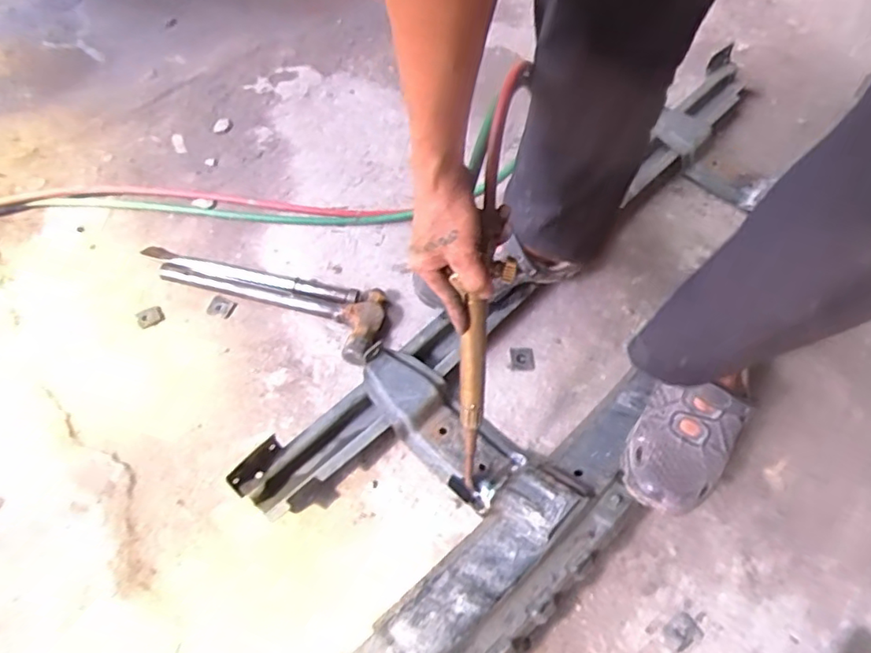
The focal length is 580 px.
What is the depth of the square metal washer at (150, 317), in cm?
88.8
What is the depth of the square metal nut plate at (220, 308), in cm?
89.8
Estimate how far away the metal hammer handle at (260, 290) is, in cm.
87.6
